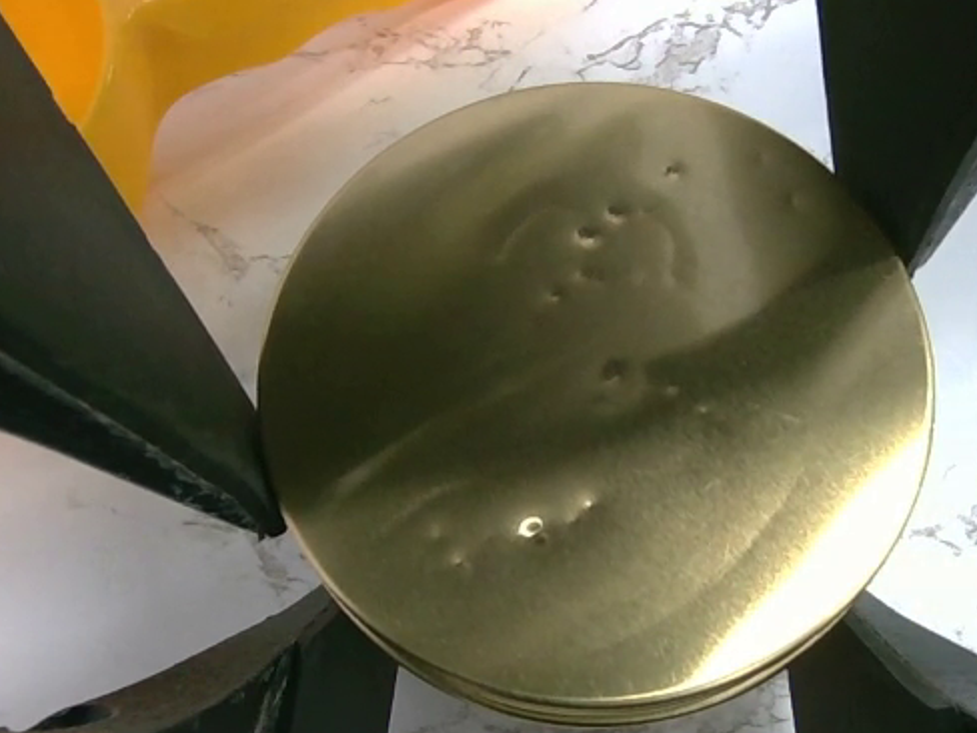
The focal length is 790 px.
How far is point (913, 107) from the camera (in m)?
0.09
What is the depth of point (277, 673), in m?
0.09
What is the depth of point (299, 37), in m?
0.16
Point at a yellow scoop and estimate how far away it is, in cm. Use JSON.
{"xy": [117, 55], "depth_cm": 13.2}
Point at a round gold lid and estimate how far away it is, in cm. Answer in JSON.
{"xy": [597, 369], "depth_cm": 9.3}
